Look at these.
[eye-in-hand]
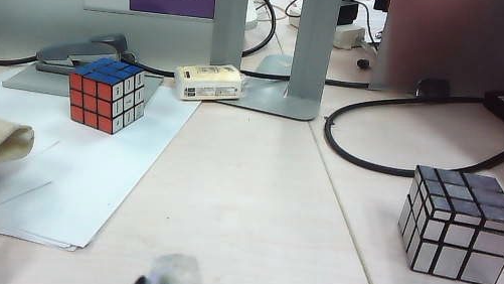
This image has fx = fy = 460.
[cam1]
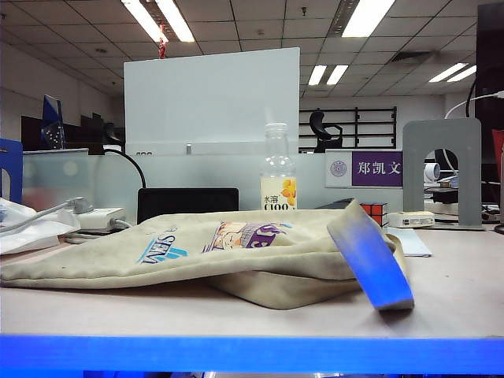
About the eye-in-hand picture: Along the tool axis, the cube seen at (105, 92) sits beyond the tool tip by three hundred thirty-eight millimetres.
